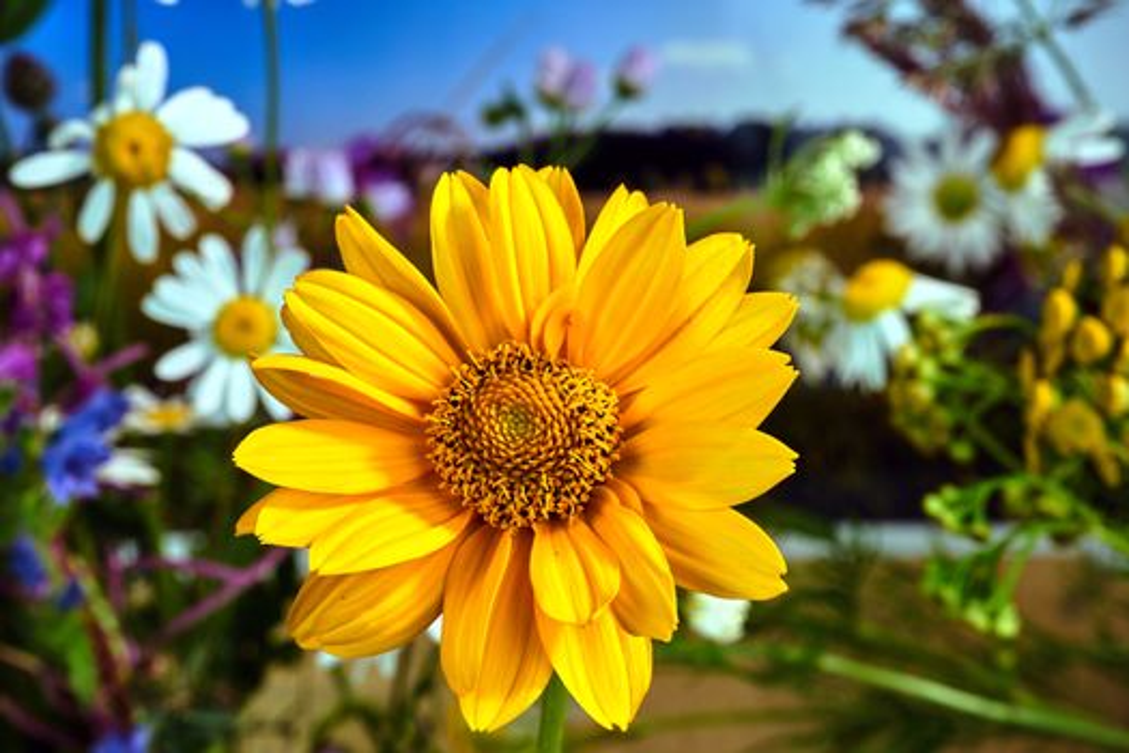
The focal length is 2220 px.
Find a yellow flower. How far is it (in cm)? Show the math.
Position in the image: (523, 439)
Edge pixels: (291, 616), (751, 267)
Size in pixels = √((751 - 291)² + (616 - 267)²) = 577 px
True size ≈ 6.1 cm
Depth = focal length × true size / size in pixels = 2220 × 6.1 / 577 = 23.5 cm
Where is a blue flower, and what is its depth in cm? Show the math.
Position in the image: (74, 463)
Edge pixels: (61, 502), (87, 431)
Size in pixels = √((87 - 61)² + (502 - 431)²) = 76 px
True size ≈ 1.5 cm
Depth = focal length × true size / size in pixels = 2220 × 1.5 / 76 = 43.8 cm
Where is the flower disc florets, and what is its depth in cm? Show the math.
Position in the image: (523, 435)
Edge pixels: (429, 435), (618, 437)
Size in pixels = √((618 - 429)² + (437 - 435)²) = 189 px
True size ≈ 2.1 cm
Depth = focal length × true size / size in pixels = 2220 × 2.1 / 189 = 24.7 cm
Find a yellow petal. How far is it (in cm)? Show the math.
Position in the image: (508, 652)
Edge pixels: (491, 730), (525, 536)
Size in pixels = √((525 - 491)² + (730 - 536)²) = 197 px
True size ≈ 2.1 cm
Depth = focal length × true size / size in pixels = 2220 × 2.1 / 197 = 23.7 cm
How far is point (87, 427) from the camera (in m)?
0.451
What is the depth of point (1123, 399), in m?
0.468
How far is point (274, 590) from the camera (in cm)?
60.1
